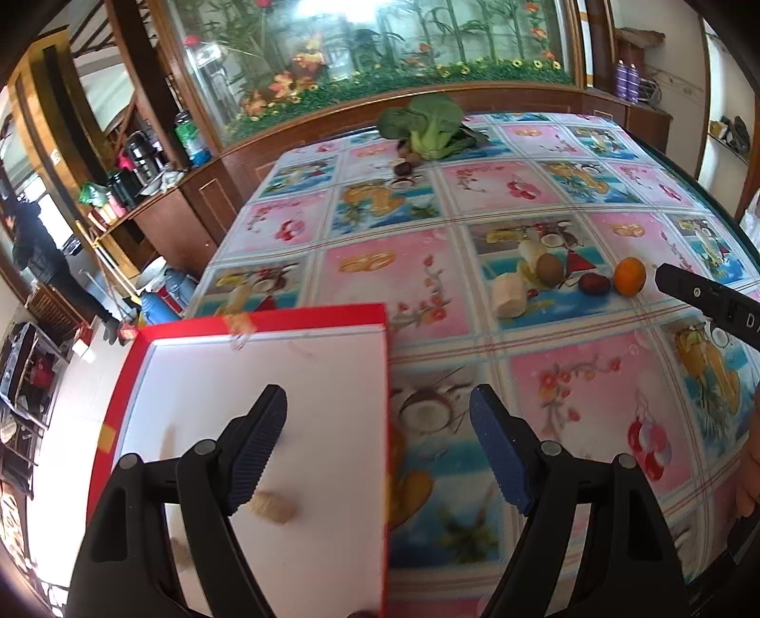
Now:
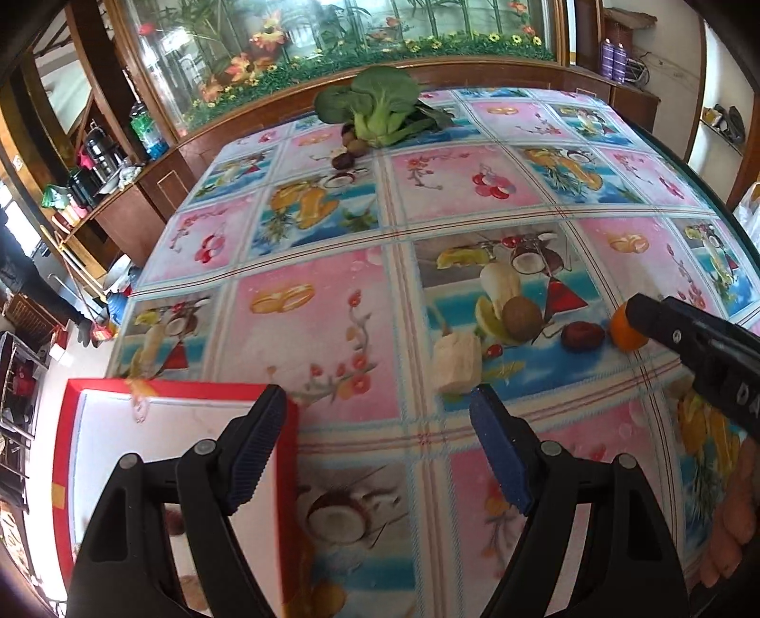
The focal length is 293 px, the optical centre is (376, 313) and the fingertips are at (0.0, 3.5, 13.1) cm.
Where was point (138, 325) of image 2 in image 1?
[220, 287]
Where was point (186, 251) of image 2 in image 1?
[265, 232]
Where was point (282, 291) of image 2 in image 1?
[367, 257]
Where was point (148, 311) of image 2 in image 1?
[231, 276]
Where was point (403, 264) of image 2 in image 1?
[462, 239]
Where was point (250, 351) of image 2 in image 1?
[342, 298]
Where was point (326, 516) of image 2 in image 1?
[417, 410]
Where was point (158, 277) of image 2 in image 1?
[238, 250]
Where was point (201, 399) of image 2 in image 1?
[305, 328]
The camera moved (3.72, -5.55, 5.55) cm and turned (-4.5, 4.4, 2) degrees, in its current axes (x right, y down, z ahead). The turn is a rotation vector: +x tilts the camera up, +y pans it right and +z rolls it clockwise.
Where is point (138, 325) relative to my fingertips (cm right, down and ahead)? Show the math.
In image 1: (220, 287)
Lens distortion: too large to triangulate
Depth ≈ 21.1 cm
Right of the camera ≈ -22.8 cm
Down from the camera ≈ 1.2 cm
Offset = (right, down, depth) - fingertips = (-22.8, 1.2, 21.1) - (0.0, 3.5, 13.1) = (-22.8, -2.3, 8.0) cm
Between the fingers? no
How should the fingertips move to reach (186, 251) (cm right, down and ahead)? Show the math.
In image 1: (265, 232)
Lens distortion: too large to triangulate
Depth ≈ 26.3 cm
Right of the camera ≈ -20.5 cm
Down from the camera ≈ -6.7 cm
Offset = (right, down, depth) - fingertips = (-20.5, -6.7, 26.3) - (0.0, 3.5, 13.1) = (-20.5, -10.2, 13.2) cm
Between the fingers? no
